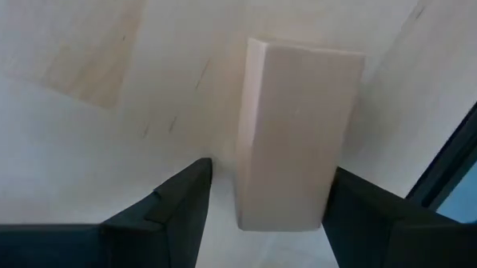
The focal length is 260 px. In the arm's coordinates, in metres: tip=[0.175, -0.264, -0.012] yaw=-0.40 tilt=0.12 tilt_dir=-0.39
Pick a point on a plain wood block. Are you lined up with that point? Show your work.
Plain wood block: pixel (298, 132)
Spot straight below the gripper: (263, 171)
Offset right in the picture ≈ 0.004 m
Offset up in the picture ≈ 0.027 m
Picture right, in the arm's axes = (cos(yaw), sin(yaw)) = (cos(-0.40), sin(-0.40)) = (0.921, -0.389)
Picture up, in the arm's axes = (-sin(yaw), cos(yaw)) = (0.389, 0.921)
Move = offset right × picture right + offset up × picture up = 0.004 × (0.921, -0.389) + 0.027 × (0.389, 0.921) = (0.014, 0.023) m
New position = tip + move = (0.175, -0.264) + (0.014, 0.023) = (0.189, -0.241) m
Distance to move = √(0.014² + 0.023²) = 0.027 m
Lined up (within 0.02 m)? 0.027 ≥ 0.02, so no
